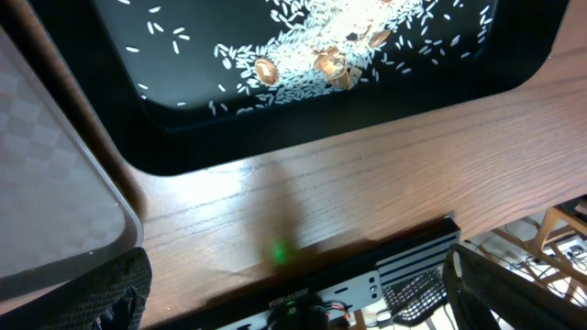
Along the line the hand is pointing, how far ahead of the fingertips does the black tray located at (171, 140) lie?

11.5 centimeters

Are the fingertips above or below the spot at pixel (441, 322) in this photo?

above

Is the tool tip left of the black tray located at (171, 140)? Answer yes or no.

no

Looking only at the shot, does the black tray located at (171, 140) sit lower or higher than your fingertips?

higher

